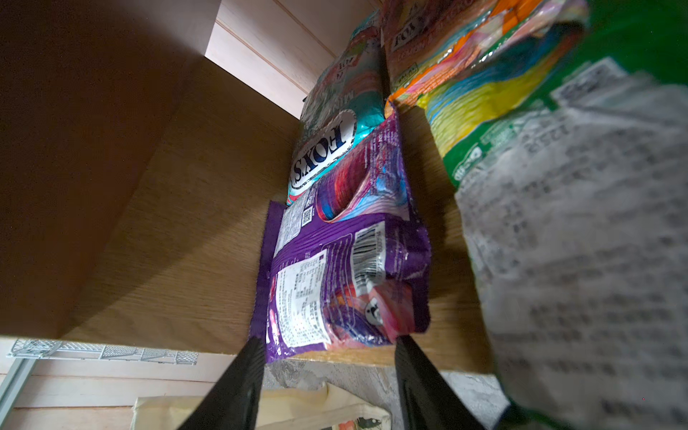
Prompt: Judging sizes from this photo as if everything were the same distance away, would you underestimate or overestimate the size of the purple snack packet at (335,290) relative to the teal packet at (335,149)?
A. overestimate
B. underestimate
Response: A

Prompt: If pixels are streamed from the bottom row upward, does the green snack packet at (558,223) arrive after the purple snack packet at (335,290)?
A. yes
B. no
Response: A

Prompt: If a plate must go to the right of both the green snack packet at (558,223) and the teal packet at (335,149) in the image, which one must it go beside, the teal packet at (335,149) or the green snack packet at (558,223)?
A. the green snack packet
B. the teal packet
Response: A

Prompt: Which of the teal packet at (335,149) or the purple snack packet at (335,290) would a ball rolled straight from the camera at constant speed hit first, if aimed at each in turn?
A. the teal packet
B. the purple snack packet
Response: B

